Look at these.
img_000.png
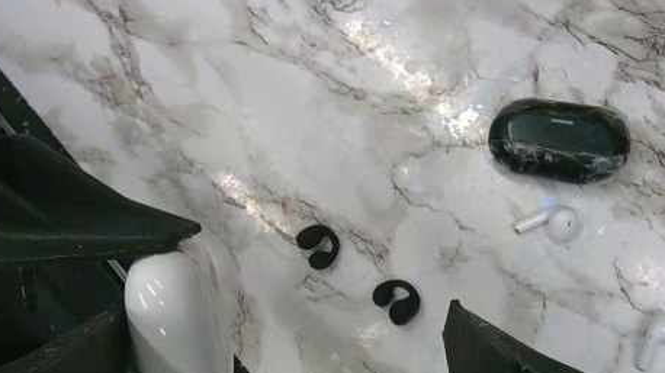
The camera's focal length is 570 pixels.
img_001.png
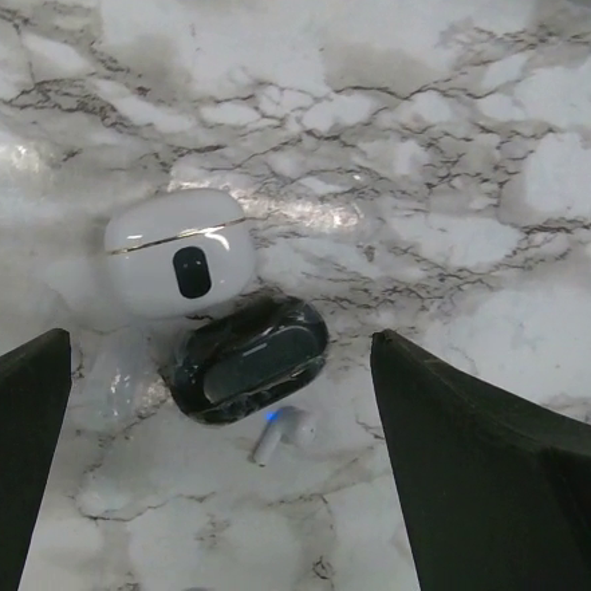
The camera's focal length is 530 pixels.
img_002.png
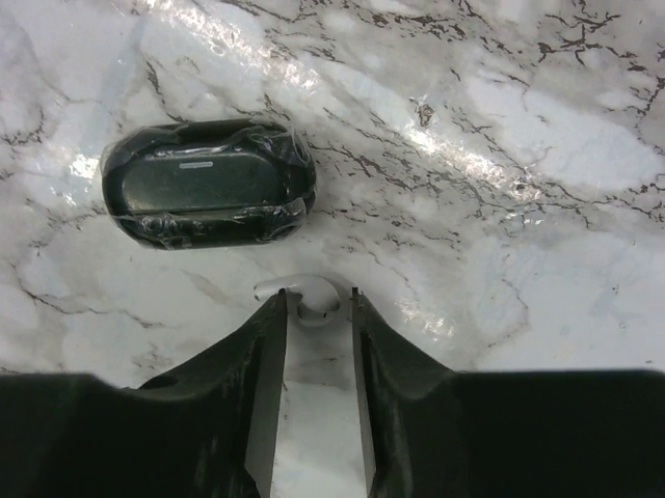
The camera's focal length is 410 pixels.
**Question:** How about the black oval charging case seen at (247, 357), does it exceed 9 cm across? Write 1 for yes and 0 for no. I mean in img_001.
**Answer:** 0

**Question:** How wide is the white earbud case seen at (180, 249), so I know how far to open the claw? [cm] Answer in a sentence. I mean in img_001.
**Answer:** A grasp on the white earbud case seen at (180, 249) requires a jaw opening of about 5.3 cm.

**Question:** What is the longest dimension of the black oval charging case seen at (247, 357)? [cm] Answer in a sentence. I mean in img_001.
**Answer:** The object referred to as the black oval charging case seen at (247, 357) is roughly 6.5 cm long.

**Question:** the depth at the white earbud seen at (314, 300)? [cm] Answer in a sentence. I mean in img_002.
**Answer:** The depth of the white earbud seen at (314, 300) is 15.5 cm.

